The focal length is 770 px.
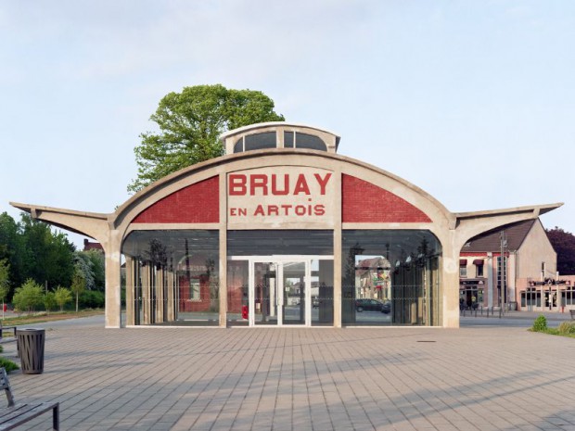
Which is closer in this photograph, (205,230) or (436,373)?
(436,373)

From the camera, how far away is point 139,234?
101 feet

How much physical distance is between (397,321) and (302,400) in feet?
66.9

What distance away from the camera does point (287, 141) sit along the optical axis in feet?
108

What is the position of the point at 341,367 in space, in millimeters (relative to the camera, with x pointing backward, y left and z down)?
(-15500, -1090, 3057)

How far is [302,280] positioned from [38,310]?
38.8 meters

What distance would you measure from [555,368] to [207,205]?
1706 cm

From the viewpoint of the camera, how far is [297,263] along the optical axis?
3005cm

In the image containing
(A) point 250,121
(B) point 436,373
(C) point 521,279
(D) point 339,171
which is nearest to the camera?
(B) point 436,373

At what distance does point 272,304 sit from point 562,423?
68.9 feet

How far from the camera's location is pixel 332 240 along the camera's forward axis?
30000 millimetres

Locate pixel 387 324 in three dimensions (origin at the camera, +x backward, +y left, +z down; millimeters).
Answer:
(-30672, -3965, 4352)

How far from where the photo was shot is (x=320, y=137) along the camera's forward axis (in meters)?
33.7

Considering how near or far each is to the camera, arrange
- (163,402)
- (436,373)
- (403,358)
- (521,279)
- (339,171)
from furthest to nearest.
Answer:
(521,279)
(339,171)
(403,358)
(436,373)
(163,402)

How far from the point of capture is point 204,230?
3022 centimetres

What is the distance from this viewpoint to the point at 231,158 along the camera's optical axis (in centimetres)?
2984

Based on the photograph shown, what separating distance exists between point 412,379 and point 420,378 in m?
0.21

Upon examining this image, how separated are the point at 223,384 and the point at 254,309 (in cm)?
1716

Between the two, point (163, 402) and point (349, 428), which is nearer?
point (349, 428)

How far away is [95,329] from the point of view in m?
29.5

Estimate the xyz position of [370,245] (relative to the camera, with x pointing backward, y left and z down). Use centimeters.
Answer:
(-3170, -341, 122)

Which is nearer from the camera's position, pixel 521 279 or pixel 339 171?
pixel 339 171

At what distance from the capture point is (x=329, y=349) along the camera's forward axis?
19766 mm
